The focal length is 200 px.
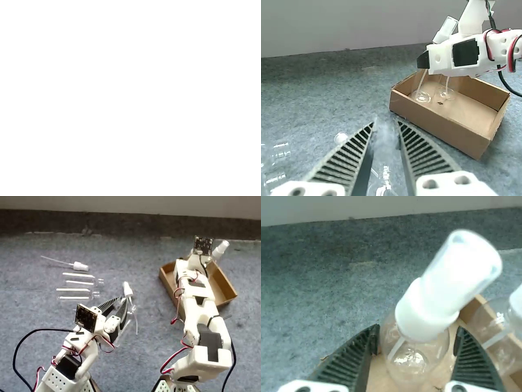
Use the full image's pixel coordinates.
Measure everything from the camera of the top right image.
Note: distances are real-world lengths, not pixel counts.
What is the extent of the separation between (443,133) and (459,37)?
13.0 centimetres

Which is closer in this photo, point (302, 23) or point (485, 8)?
point (485, 8)

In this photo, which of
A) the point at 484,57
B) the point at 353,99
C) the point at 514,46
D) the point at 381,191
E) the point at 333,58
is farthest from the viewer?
the point at 333,58

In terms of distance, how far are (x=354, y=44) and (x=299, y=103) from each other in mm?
233

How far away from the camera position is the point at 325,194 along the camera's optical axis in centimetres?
7.0

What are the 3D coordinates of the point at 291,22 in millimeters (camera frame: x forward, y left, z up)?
(389, 200, 150)

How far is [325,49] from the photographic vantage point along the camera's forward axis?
457 millimetres

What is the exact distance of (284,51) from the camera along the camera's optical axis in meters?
0.414

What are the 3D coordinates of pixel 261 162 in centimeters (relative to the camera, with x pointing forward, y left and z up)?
(22.3, 14.8, -7.3)

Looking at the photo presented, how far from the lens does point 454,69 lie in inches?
8.68

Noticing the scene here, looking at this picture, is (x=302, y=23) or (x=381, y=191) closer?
(x=381, y=191)

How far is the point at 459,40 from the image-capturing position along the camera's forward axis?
0.210 meters

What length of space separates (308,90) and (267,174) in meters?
0.158

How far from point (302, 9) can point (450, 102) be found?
1.111 ft

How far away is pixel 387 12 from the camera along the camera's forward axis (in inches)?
18.83

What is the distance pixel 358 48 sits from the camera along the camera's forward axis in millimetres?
497

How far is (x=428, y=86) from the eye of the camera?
0.400 metres

